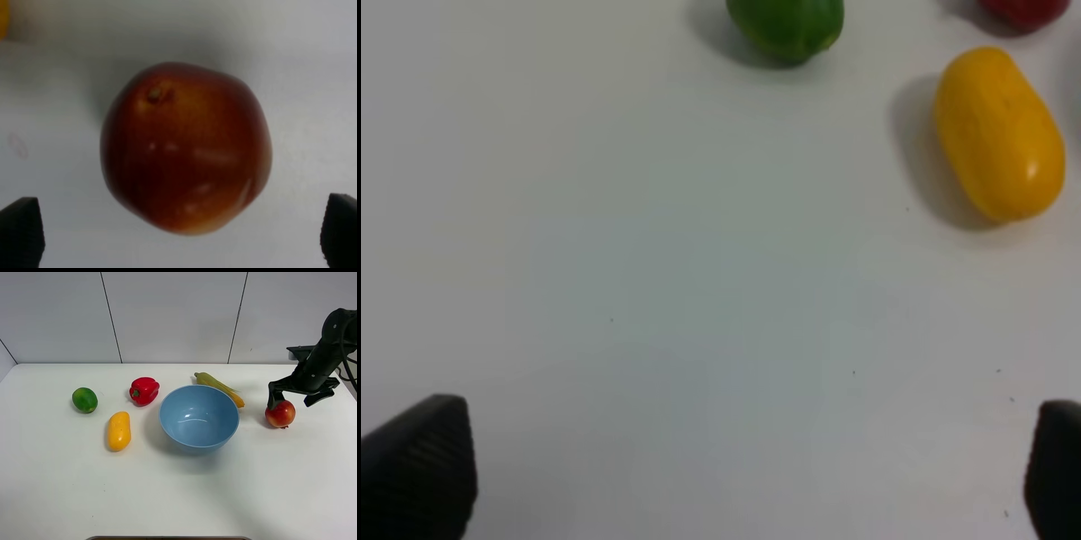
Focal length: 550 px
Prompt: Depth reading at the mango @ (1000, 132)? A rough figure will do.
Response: 14 inches

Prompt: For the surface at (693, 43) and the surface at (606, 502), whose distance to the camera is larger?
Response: the surface at (693, 43)

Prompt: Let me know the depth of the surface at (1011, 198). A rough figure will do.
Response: 14 inches

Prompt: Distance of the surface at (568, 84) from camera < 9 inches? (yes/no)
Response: no

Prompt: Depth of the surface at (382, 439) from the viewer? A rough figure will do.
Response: 3 inches

